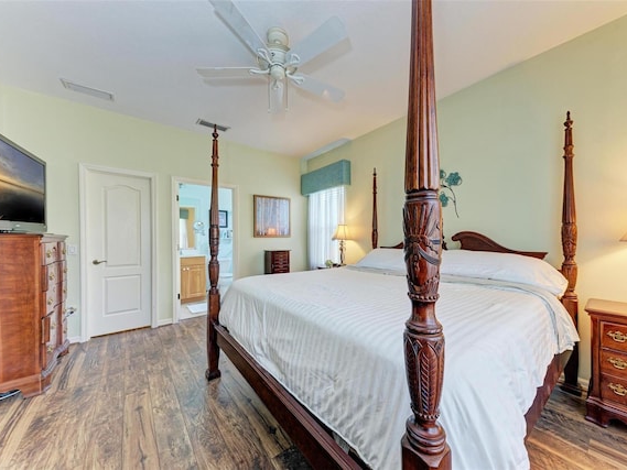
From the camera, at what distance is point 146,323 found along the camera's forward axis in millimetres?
3609

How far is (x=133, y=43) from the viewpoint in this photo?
2127 mm

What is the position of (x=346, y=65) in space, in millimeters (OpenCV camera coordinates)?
(294, -1486, 2350)

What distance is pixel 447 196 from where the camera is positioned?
113 inches

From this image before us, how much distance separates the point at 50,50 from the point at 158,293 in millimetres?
2675

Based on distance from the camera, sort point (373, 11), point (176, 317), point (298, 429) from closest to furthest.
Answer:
point (298, 429) → point (373, 11) → point (176, 317)

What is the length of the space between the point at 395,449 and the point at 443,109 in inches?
125

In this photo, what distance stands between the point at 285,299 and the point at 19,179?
246 centimetres

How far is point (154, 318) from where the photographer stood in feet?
11.8

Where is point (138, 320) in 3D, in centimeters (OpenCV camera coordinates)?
(-226, 111, 356)

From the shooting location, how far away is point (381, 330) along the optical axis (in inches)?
41.4

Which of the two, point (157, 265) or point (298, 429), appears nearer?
point (298, 429)

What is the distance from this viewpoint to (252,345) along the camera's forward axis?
1703 mm

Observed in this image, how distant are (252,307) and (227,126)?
280 cm

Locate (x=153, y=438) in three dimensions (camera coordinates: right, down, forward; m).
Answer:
(-0.95, 1.22, 1.64)

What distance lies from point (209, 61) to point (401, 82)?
5.77 feet

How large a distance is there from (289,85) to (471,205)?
2.17 metres

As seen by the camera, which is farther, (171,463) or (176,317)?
(176,317)

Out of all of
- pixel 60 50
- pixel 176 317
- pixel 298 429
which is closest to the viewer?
pixel 298 429

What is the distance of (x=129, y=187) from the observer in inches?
138

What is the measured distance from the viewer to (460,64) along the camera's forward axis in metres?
2.33

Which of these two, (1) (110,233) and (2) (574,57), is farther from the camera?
(1) (110,233)

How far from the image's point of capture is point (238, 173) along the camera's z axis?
4313 mm
